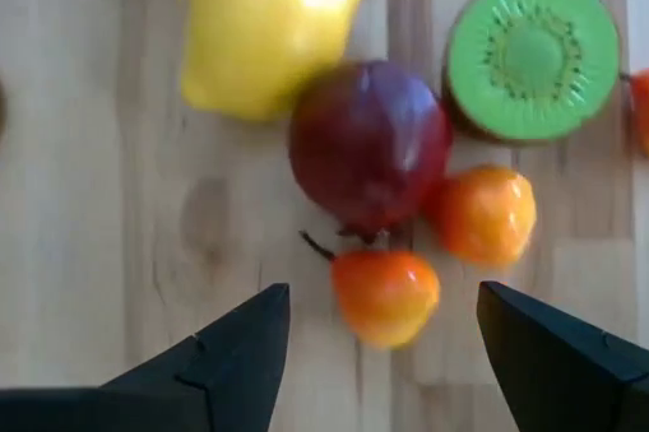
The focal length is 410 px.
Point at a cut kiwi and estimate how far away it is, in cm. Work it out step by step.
Position in the image: (532, 55)
Edge pixels: (446, 68), (619, 68)
Size in the image = 619 − 446 = 173 px
Physical size ≈ 5.0 cm
Distance = focal length × physical size / size in the image = 410 × 5.0 / 173 = 11.8 cm
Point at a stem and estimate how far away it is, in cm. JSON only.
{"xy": [325, 252], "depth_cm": 14.6}
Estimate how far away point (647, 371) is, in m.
0.060
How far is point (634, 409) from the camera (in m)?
0.056
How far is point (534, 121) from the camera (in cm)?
11.6
